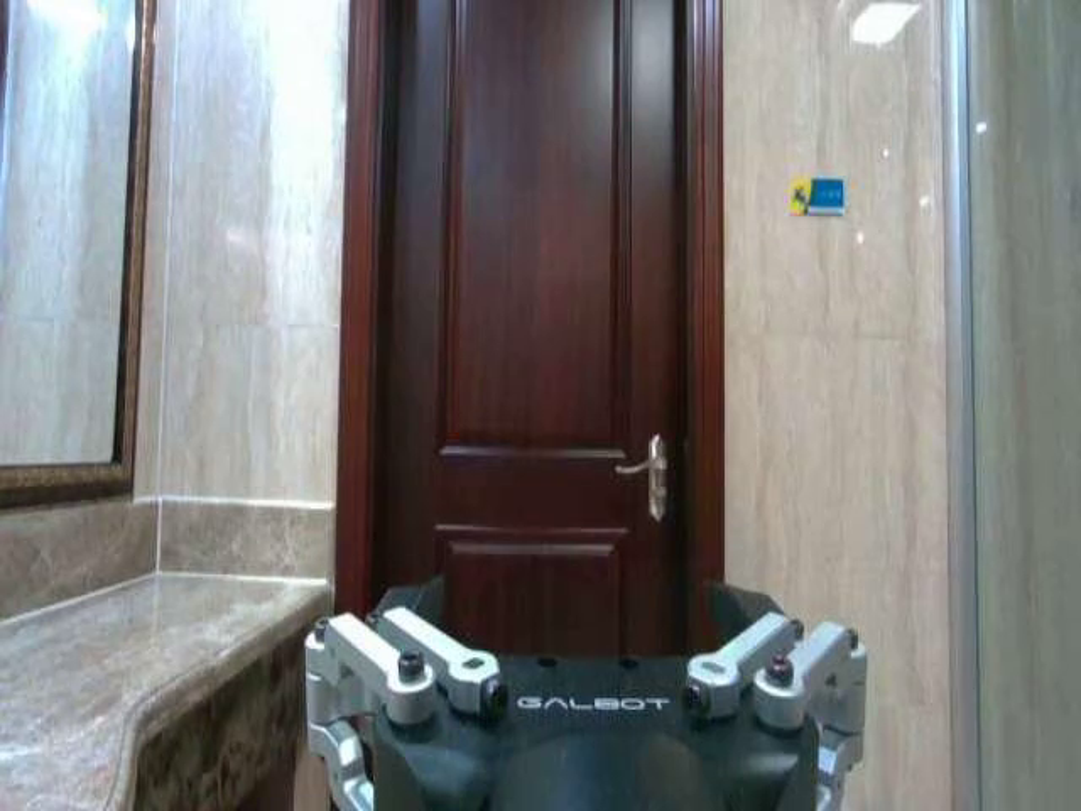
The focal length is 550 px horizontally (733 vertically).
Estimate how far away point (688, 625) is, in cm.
116.0
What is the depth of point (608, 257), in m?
1.284
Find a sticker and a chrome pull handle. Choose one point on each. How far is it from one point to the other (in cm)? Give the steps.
Sticker: at (816, 195), depth ≈ 121.3 cm
Chrome pull handle: at (654, 465), depth ≈ 124.4 cm
Gap in the image plane ≈ 57.6 cm
Depth gap = 124.4 - 121.3 = 3.1 cm
Total distance = √(gap in the image plane² + depth gap²) = √(57.6² + 3.1²) = 57.7 cm
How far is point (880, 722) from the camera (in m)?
1.152
